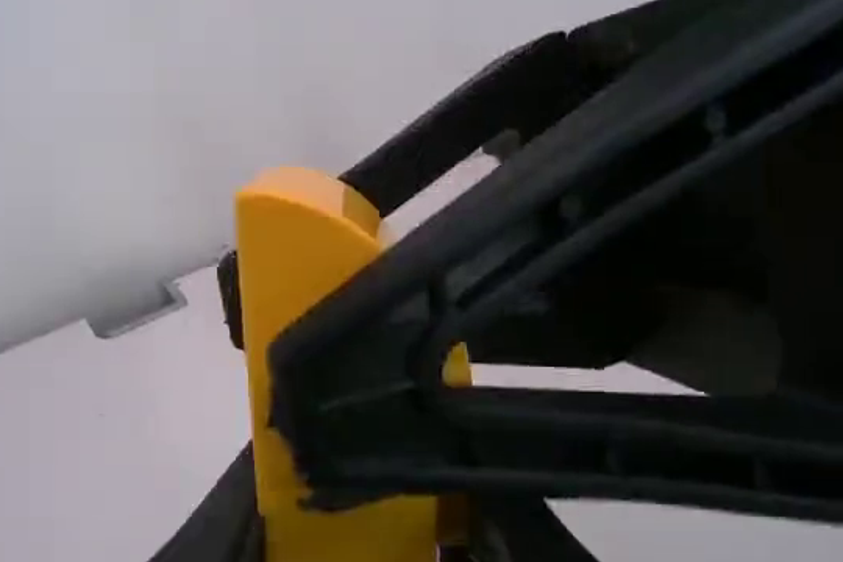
Question: camera view, up or down, to get the fingers pointed at the yellow-orange block located at (300, 267)
Reply in plain English.
Answer: From the wrist cam's viewpoint, getting the tool on the yellow-orange block located at (300, 267) means going up.

Question: How far does the yellow-orange block located at (300, 267) lie from the point of view of this shot? A rough figure will do. Reply in plain English.
Answer: From where the picture was taken, the yellow-orange block located at (300, 267) is about 6 cm away.

